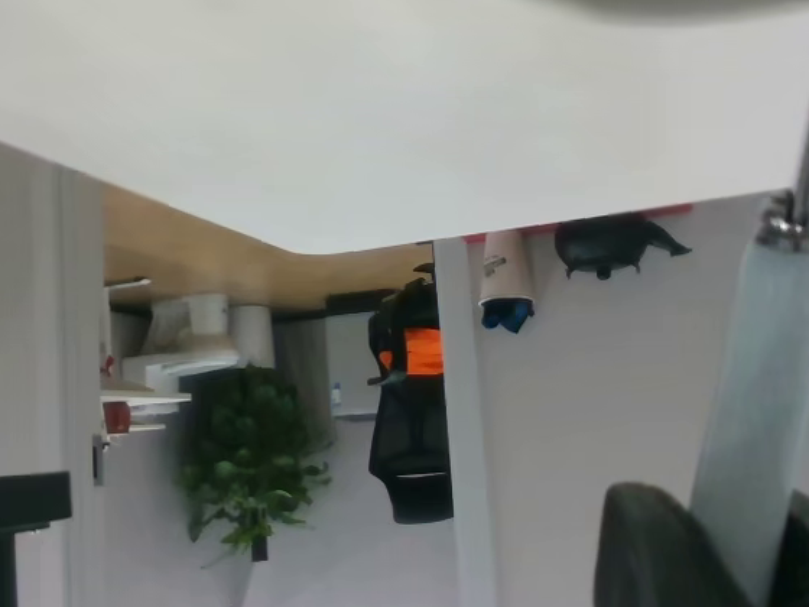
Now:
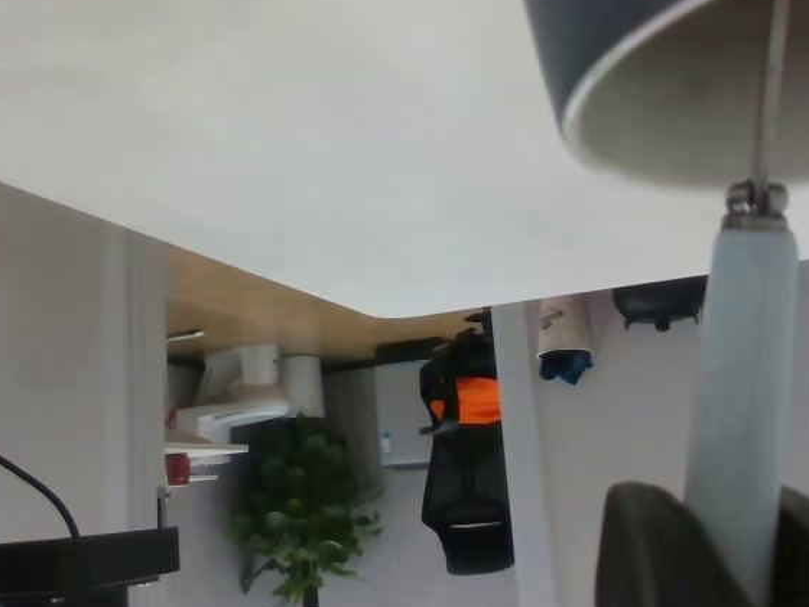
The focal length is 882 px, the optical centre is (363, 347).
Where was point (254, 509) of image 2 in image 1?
[204, 459]
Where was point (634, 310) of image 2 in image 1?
[576, 257]
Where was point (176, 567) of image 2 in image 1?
[69, 512]
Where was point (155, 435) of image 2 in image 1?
[89, 382]
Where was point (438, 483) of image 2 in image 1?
[385, 434]
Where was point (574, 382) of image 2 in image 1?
[515, 330]
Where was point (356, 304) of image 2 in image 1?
[270, 236]
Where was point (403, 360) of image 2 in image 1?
[354, 311]
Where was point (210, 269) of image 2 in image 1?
[153, 214]
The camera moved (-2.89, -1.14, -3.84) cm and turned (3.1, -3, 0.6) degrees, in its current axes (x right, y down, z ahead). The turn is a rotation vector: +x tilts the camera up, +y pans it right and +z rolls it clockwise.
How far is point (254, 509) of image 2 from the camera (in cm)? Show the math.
Match in image 1: (204, 459)
Lens distortion: small
Corrected for the turn = (204, 459) rotated by (-3.1, 3, -0.6) degrees = (252, 508)
Disparity in x = 252 − 254 = -2 px, too small to triangulate
Depth ≈ 743.8 cm
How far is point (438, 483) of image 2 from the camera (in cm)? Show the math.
Match in image 1: (385, 434)
Lens distortion: small
Corrected for the turn = (385, 434) rotated by (-3.1, 3, -0.6) degrees = (433, 482)
Disparity in x = 433 − 438 = -5 px, too small to triangulate
Depth ≈ 447.0 cm
